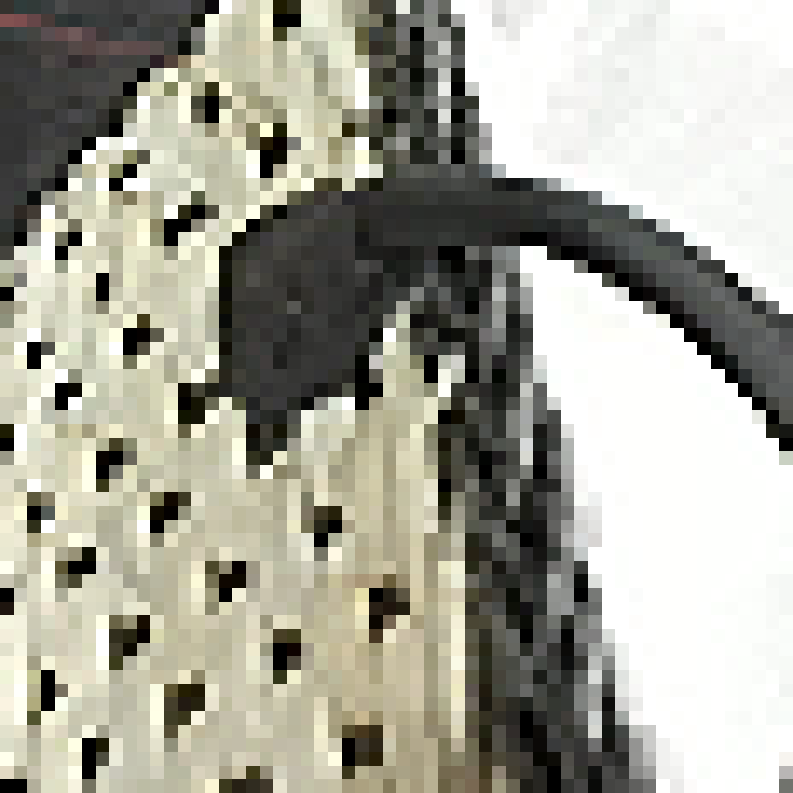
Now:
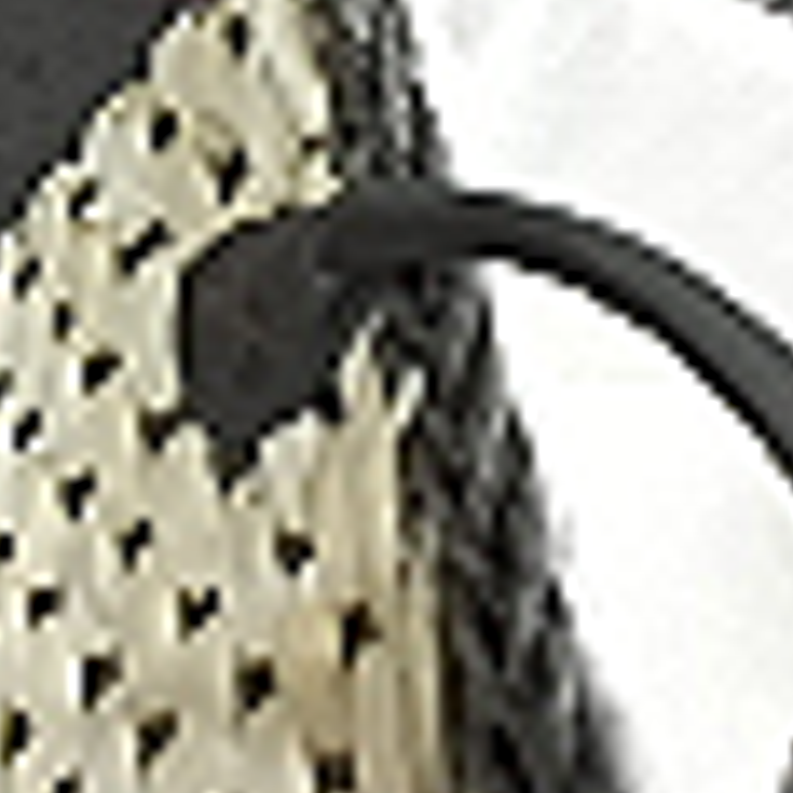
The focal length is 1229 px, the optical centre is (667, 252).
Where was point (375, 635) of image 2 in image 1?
moved
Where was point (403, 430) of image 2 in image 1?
moved
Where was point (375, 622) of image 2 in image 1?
moved
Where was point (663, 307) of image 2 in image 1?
on the gripper
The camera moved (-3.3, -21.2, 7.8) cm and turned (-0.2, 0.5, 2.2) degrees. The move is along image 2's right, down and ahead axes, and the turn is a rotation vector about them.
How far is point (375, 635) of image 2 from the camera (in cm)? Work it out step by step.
Same point in image 1: it moved, so can't triangulate
Depth by eye: about 17.2 cm
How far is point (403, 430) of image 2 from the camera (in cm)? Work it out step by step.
Same point in image 1: it moved, so can't triangulate
Depth by eye: about 16.9 cm
